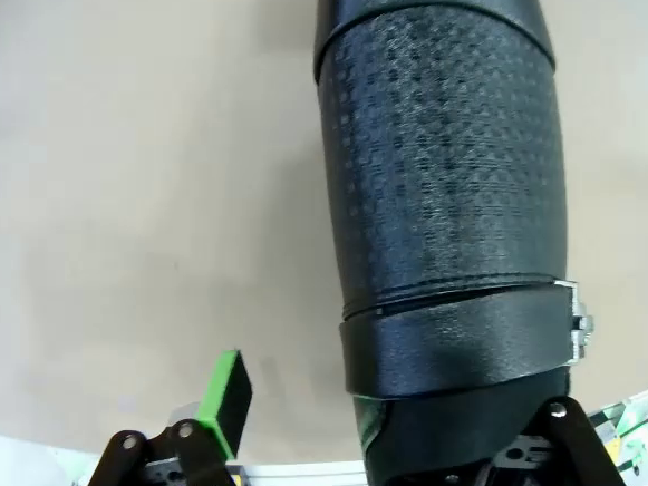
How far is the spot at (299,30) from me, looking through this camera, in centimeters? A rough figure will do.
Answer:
That's 13 cm.
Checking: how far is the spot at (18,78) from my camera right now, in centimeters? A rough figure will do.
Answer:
14 cm.
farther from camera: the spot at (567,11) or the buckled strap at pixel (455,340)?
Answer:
Looks like the spot at (567,11).
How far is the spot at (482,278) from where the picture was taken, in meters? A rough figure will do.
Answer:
Roughly 0.09 m from the viewpoint.
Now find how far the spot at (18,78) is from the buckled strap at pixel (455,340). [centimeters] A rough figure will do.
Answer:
approx 20 cm
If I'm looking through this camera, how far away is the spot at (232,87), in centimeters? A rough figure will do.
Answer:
About 14 cm from the camera.
